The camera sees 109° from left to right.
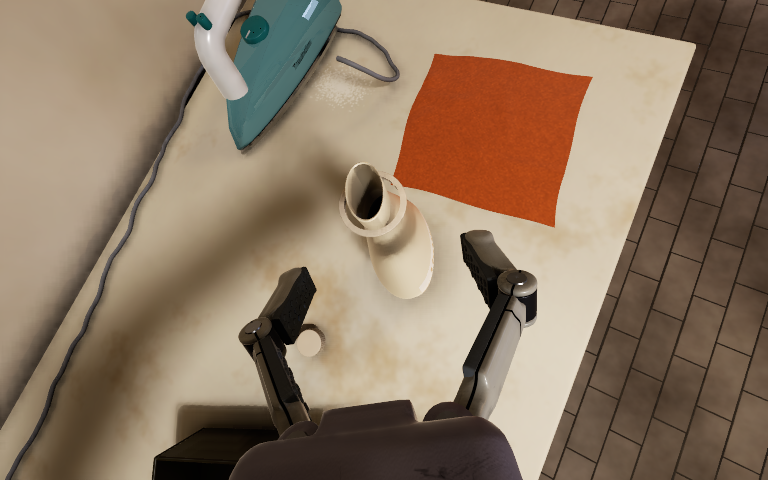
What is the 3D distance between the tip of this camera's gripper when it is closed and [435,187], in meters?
0.28

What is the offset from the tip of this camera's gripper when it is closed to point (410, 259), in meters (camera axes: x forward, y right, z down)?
(0.061, 0.018, -0.001)

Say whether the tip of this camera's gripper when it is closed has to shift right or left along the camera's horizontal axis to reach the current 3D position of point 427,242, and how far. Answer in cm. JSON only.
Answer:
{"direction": "right", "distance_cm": 3.7}

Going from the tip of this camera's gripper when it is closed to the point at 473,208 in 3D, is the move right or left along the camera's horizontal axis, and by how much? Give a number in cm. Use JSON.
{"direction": "right", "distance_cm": 12.0}

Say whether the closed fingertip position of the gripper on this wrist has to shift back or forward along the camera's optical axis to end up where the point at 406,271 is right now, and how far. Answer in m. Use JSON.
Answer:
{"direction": "forward", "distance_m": 0.069}

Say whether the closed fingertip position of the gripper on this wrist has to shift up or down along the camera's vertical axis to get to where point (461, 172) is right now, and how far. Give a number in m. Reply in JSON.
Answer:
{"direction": "up", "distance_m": 0.108}

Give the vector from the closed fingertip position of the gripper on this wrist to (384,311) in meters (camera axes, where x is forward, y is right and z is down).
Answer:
(0.233, 0.001, 0.080)

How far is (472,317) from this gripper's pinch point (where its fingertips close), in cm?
25.5

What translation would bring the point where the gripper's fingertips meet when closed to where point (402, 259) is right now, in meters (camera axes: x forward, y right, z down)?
(0.051, 0.012, -0.002)

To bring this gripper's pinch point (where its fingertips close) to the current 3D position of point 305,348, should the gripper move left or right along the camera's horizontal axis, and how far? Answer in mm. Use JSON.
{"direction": "left", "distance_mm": 101}

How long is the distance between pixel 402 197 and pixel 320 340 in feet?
0.92

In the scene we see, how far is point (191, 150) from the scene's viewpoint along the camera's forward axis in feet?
1.52

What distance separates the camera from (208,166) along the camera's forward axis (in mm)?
451

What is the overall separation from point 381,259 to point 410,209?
47 mm

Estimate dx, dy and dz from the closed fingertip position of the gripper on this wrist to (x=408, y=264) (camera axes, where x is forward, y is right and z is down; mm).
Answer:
(63, 17, 3)

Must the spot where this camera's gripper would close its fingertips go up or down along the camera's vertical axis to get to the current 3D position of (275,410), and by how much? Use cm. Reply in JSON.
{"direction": "down", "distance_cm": 3.1}

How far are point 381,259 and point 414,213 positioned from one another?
0.05 m

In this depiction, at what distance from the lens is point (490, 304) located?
0.329 ft

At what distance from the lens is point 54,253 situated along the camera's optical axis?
1.373ft

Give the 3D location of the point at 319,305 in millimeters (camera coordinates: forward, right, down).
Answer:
(378, -89, 90)
